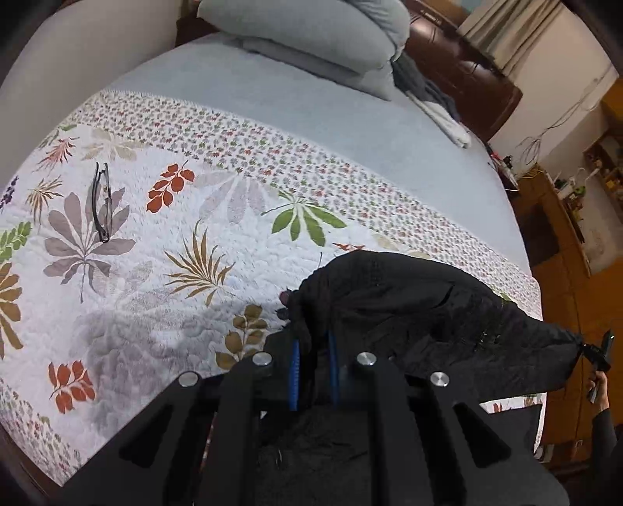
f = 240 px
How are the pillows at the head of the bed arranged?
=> Stacked in a pile
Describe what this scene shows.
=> A bed seen at an angle is covered with pale blue-grey bedding and a white quilt printed with colorful leaves. Grey pillows are stacked at the far end, and a pair of glasses and a black garment lie on the quilt. Black gripper parts reach in from the bottom, and wooden furniture stands on the right.
Depth of the floral quilt at (163, 241) from the viewer? (in cm)
=> 27.1
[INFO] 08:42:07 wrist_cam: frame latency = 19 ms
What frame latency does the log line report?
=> The log line reports a frame latency of 19 ms.
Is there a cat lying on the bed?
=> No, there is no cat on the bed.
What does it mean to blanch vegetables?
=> Boil briefly, then chill in ice water
